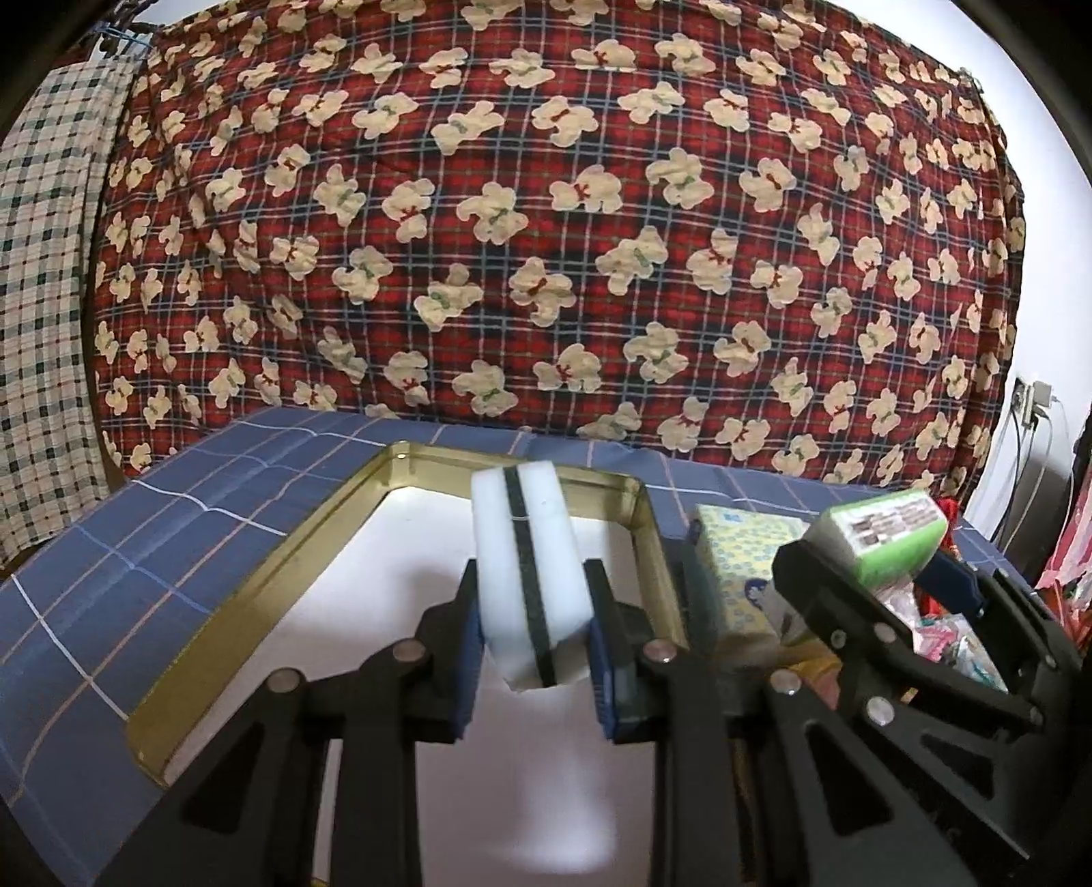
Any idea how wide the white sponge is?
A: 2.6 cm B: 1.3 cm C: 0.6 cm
A: 2.6 cm
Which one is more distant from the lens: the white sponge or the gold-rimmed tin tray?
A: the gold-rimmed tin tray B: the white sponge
A: the gold-rimmed tin tray
